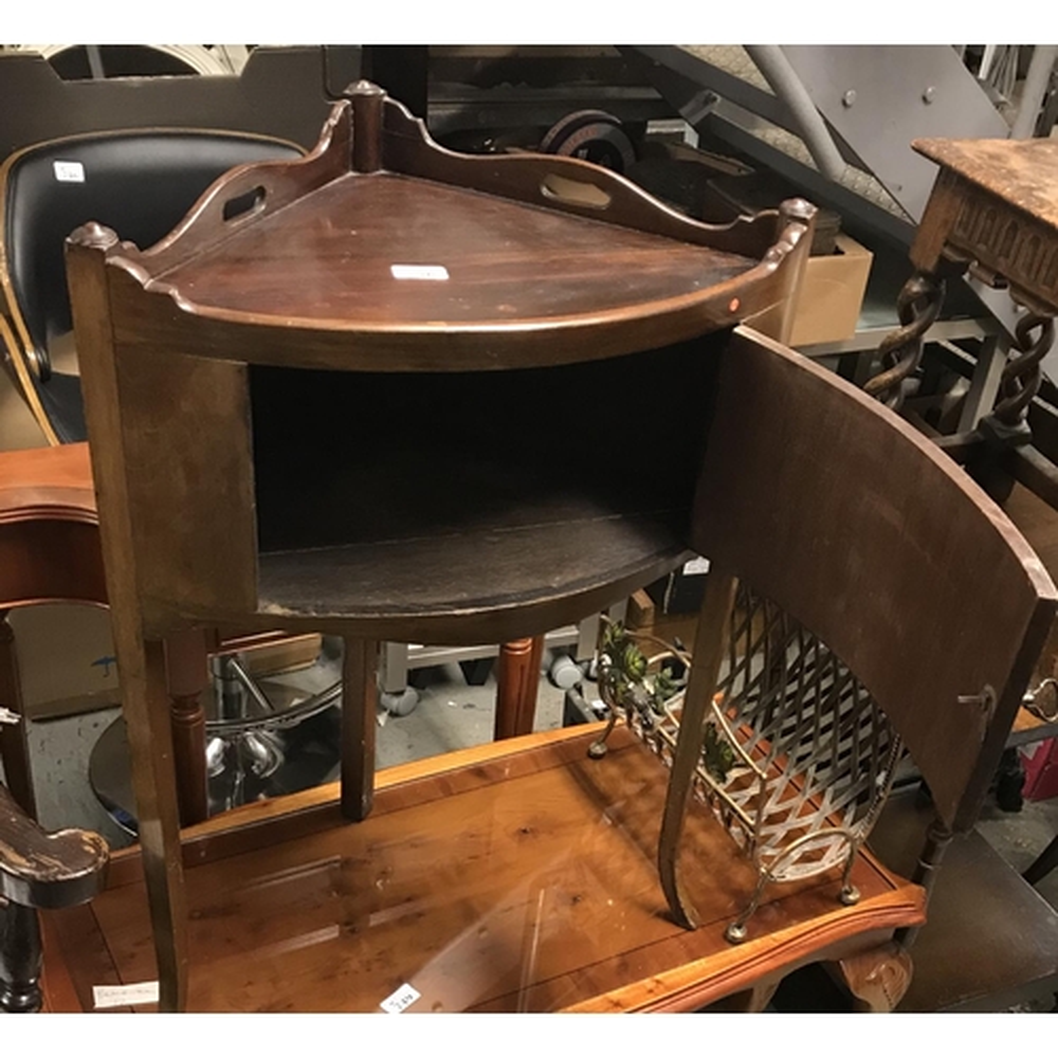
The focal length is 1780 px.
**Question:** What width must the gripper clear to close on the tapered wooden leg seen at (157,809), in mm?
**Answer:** 33

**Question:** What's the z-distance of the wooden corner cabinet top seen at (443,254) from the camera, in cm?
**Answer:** 132.2

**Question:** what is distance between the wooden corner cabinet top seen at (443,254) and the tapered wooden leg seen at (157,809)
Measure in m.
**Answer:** 0.487

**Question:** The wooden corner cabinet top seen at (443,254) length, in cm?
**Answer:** 52.6

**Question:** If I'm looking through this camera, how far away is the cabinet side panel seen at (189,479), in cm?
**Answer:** 121.7

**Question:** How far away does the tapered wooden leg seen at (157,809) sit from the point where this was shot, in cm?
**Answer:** 139.5

